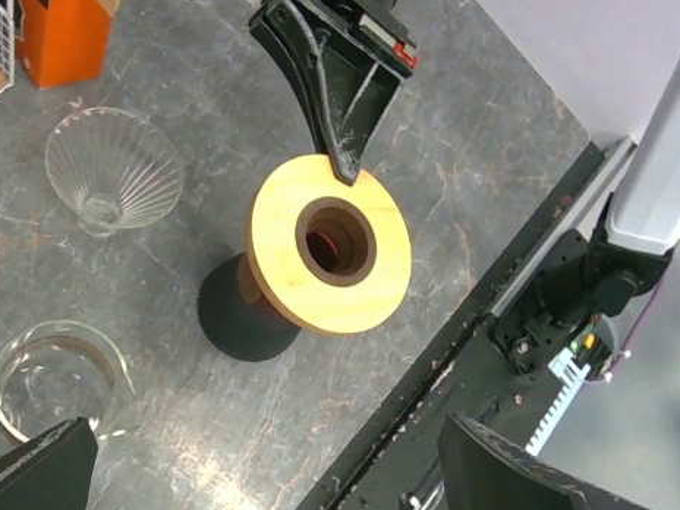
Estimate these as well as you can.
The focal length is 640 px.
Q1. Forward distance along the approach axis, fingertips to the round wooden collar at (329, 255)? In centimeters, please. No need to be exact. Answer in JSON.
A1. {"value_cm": 25}

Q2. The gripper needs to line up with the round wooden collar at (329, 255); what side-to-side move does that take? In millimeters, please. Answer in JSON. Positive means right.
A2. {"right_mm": 42}

